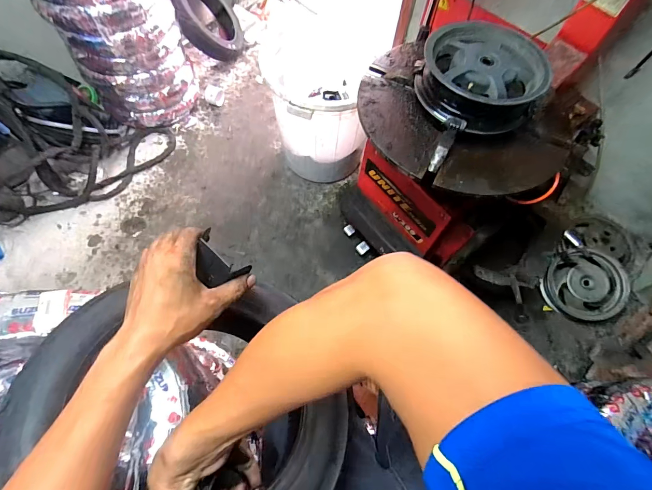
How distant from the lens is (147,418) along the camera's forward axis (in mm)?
459

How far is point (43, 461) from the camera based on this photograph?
0.875ft

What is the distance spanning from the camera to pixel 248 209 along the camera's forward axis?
147.8 centimetres

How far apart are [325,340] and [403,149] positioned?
64.1 cm

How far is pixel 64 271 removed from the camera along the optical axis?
4.253ft

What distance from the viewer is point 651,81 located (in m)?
1.258

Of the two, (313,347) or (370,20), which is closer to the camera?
(313,347)

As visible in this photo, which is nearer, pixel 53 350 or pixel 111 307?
pixel 53 350

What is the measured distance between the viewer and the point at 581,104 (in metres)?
1.089

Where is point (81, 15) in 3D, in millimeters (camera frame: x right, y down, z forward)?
(-819, -767, 1146)

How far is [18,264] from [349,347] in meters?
1.580

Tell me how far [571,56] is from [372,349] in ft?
3.852

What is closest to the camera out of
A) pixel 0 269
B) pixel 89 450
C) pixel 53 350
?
pixel 89 450

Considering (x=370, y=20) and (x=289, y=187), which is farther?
(x=370, y=20)

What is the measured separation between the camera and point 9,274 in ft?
4.154

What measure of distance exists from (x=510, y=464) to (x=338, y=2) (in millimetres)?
2399

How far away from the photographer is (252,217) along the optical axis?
1.469m

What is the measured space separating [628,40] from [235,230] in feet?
4.966

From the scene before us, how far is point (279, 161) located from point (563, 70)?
108.1cm

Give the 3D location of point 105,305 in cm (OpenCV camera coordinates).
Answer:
(-27.5, 7.5, 42.6)

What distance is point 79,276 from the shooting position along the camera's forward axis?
4.210 ft

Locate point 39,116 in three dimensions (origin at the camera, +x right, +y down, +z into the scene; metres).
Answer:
(-1.116, -0.502, 1.332)

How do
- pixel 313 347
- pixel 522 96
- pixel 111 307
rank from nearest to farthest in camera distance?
pixel 313 347 < pixel 111 307 < pixel 522 96
